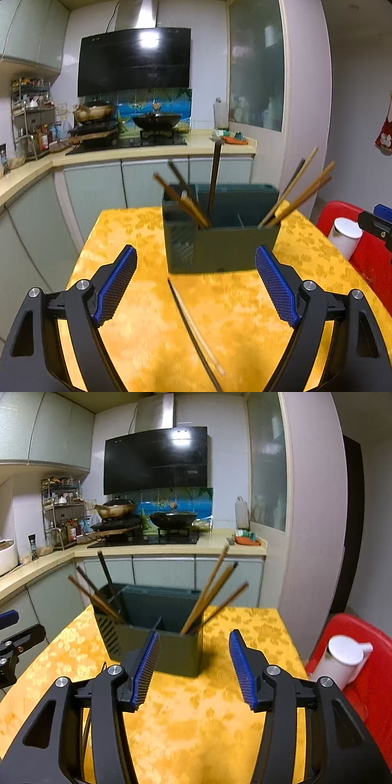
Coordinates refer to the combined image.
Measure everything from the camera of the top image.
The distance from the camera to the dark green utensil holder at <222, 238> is 0.307 metres.
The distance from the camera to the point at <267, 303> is 0.277 metres.
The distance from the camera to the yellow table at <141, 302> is 0.279 metres.
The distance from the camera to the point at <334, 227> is 0.537 metres.
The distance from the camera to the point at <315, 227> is 0.483 metres.
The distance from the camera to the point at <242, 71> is 1.060 metres.
